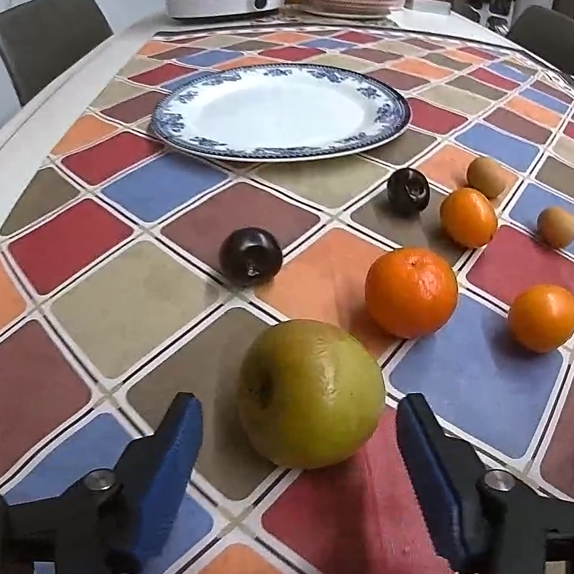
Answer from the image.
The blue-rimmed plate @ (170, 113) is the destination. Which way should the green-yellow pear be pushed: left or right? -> left
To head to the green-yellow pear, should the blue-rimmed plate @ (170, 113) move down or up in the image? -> down
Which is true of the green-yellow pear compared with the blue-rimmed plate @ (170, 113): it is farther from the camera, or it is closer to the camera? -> closer
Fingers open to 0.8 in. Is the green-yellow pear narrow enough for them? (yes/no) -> no
